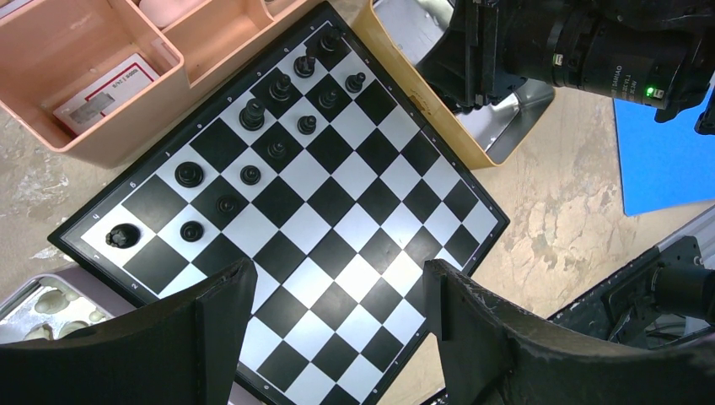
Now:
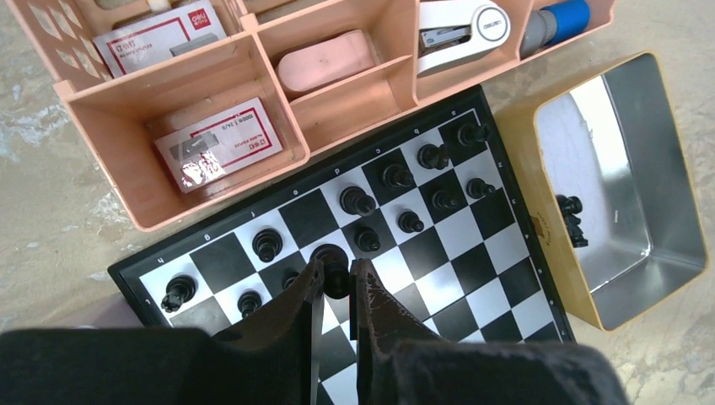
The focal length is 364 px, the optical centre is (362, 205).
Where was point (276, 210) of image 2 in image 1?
[187, 145]
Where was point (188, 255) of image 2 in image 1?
[120, 205]
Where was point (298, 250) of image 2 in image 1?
[219, 174]
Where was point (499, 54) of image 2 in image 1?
out of view
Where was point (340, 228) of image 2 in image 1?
[249, 146]
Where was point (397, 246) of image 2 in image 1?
[305, 149]
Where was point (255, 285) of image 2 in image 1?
[191, 216]
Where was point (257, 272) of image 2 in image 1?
[189, 203]
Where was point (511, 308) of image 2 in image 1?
[421, 177]
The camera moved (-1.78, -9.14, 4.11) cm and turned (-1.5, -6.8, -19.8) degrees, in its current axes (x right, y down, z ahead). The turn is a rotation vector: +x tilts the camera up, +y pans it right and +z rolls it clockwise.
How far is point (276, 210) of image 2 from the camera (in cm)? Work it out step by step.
Match in image 1: (187, 145)
Lens distortion: small
Without the rotation = (187, 145) rotated by (1.5, 6.8, 19.8) degrees = (266, 92)
Parallax in y = 92 − 210 = -118 px
Pixels from centre = 92 − 205 = -113 px
Depth = (focal length × move down − pixels from centre × move ahead) ÷ parallax = (364 × (-9.14) − (-113) × 4.11) ÷ (-118) = (-3326.96 − (-464.43)) ÷ (-118) = -2862.53 ÷ (-118) = 24.3 cm
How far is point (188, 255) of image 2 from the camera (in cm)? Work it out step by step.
Match in image 1: (120, 205)
Lens distortion: small
Without the rotation = (120, 205) rotated by (1.5, 6.8, 19.8) degrees = (191, 126)
Parallax in y = 126 − 255 = -129 px
Pixels from centre = 126 − 205 = -79 px
Depth = (focal length × move down − pixels from centre × move ahead) ÷ parallax = (364 × (-9.14) − (-79) × 4.11) ÷ (-129) = (-3326.96 − (-324.69)) ÷ (-129) = -3002.27 ÷ (-129) = 23.3 cm
